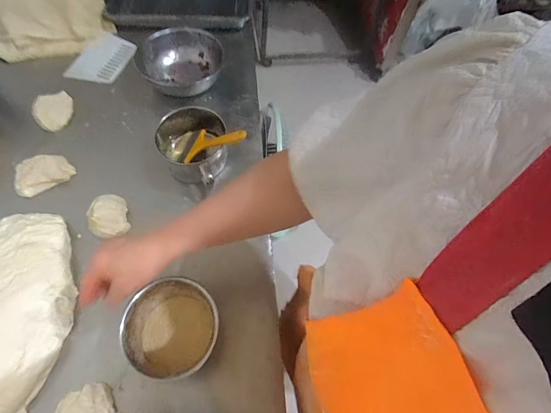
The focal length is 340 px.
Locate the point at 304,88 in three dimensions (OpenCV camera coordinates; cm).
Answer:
(14.2, -60.0, 169.1)

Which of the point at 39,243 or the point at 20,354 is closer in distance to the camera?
the point at 20,354

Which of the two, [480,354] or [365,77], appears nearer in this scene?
[480,354]

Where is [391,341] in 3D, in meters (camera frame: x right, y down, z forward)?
(0.074, 0.086, 0.235)

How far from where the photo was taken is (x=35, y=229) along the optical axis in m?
0.560

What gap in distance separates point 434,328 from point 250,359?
0.421m

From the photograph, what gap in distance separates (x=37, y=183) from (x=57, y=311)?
0.253 metres

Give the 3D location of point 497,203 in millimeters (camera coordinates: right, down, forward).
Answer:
(112, -3, 182)

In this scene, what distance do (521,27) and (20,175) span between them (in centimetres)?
75.9

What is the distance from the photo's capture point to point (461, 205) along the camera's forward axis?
19.3cm

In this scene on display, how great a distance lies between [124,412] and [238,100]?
1.995ft

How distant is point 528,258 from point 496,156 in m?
0.052

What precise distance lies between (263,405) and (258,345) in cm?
8.3

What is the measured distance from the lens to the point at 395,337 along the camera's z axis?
0.762 feet

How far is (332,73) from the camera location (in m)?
1.629

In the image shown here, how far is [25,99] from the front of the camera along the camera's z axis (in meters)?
0.799

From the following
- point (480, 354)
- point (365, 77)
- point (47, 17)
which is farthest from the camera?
point (365, 77)

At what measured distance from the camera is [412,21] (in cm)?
131.3

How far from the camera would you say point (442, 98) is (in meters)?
0.199

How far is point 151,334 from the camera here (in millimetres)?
534

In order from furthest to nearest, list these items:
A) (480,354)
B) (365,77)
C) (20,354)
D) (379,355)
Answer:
(365,77), (20,354), (379,355), (480,354)

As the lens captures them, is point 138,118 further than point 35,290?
Yes

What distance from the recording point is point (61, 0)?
70.9cm
